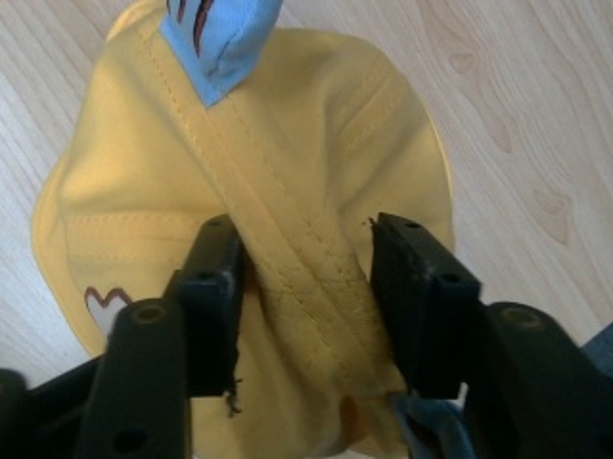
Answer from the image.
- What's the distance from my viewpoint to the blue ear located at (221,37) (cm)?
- about 6 cm
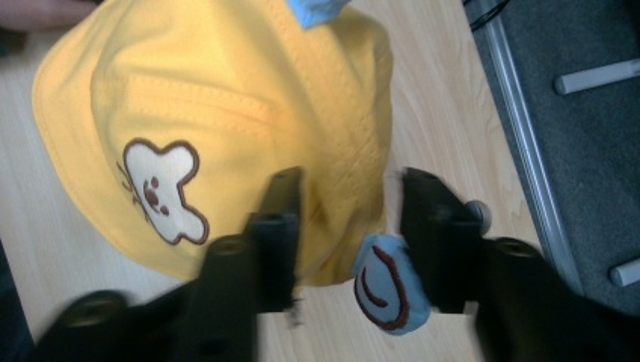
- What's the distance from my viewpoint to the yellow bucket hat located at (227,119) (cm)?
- about 12 cm
